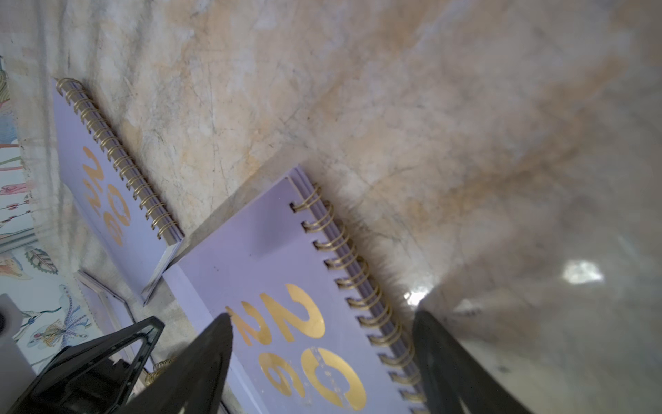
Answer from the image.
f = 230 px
I want to know how far the lilac calendar at (286,279) is from the camera.
A: 5.7 cm
B: 10.9 cm
C: 3.0 cm
D: 1.6 cm
B: 10.9 cm
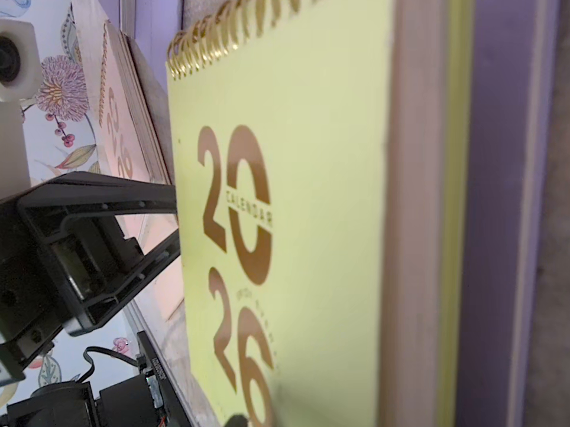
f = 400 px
I want to know how far the surface at (252,364) is from the camera.
A: 5.9 cm
B: 11.3 cm
B: 11.3 cm
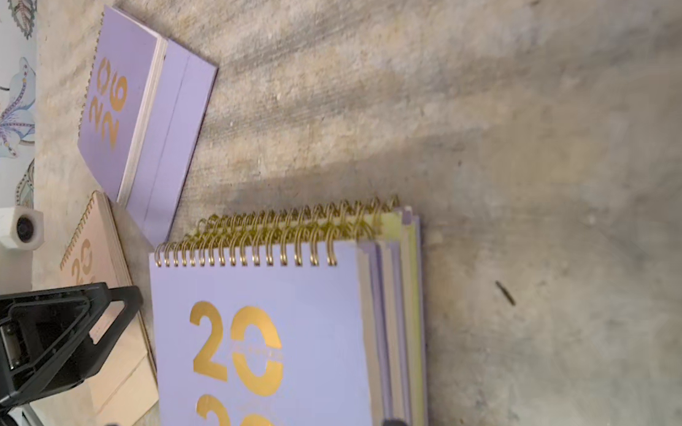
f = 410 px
I want to know how far the lone lilac calendar at (126,105) is from the camera.
A: 34.7 cm
B: 17.4 cm
C: 69.0 cm
A: 34.7 cm
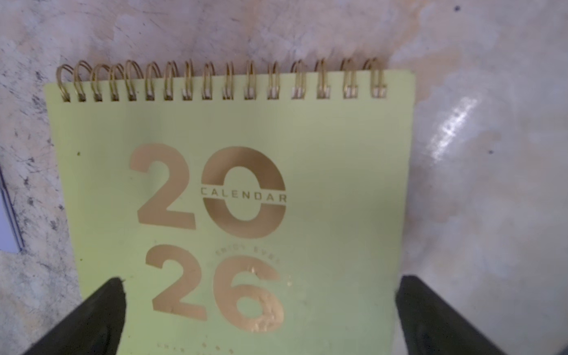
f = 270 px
I want to know how far the surface at (355,242) is from the camera.
A: 5.0 cm
B: 2.3 cm
C: 10.8 cm
C: 10.8 cm
